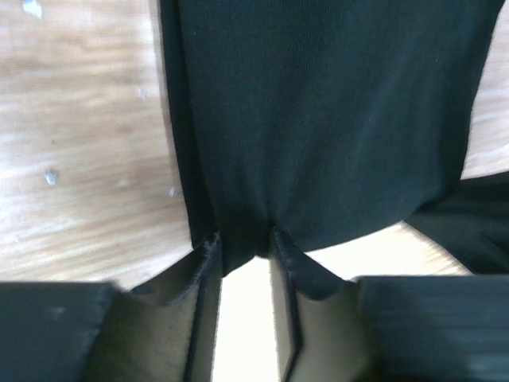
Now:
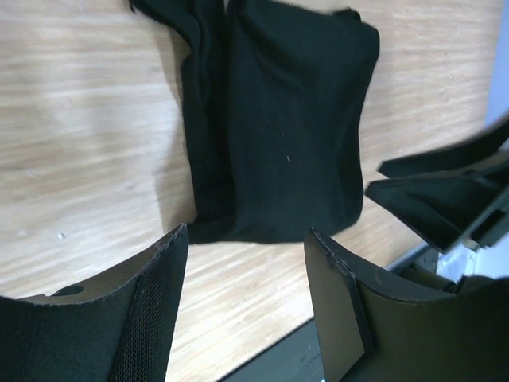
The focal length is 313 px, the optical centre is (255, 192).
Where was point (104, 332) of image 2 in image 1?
on the gripper
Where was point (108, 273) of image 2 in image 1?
on the gripper
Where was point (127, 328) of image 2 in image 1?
on the gripper
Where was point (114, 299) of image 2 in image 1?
on the gripper
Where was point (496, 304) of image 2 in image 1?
on the gripper
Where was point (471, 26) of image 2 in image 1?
out of view
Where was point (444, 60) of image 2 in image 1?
out of view
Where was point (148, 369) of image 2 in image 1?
on the gripper
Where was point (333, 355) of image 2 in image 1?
on the gripper
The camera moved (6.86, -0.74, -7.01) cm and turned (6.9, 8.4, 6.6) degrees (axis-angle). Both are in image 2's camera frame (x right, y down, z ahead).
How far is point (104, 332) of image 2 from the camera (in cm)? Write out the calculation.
In image 1: it moves with the camera, so can't triangulate
Depth ≈ 6.2 cm
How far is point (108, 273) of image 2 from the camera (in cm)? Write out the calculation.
In image 1: it moves with the camera, so can't triangulate
Depth ≈ 8.7 cm
